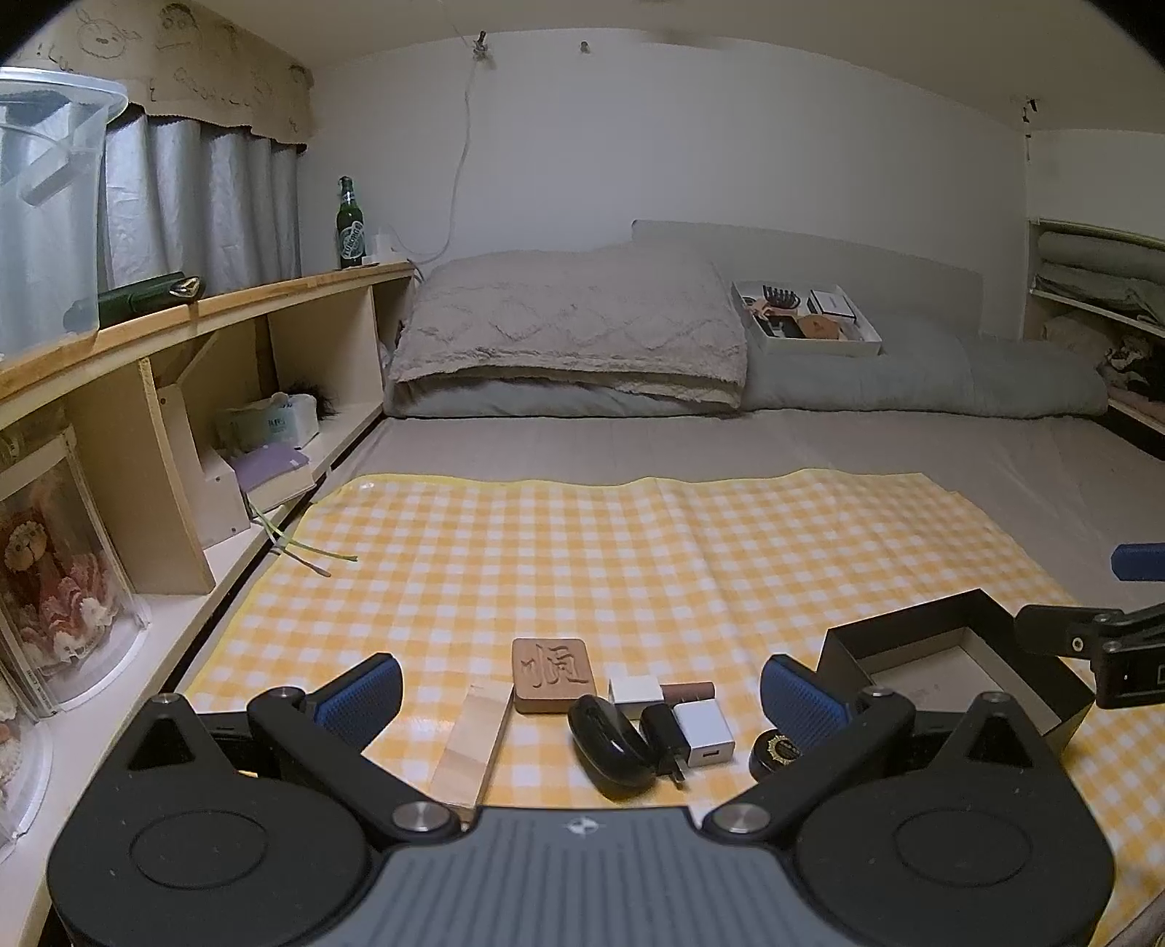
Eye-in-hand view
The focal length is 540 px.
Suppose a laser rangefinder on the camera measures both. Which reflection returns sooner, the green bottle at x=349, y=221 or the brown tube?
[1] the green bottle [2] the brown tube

[2]

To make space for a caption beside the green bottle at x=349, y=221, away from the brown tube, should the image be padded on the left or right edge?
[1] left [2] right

[1]

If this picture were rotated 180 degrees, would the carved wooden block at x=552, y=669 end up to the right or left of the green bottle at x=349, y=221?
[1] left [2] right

[1]

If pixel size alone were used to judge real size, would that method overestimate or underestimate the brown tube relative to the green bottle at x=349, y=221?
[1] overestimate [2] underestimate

[1]

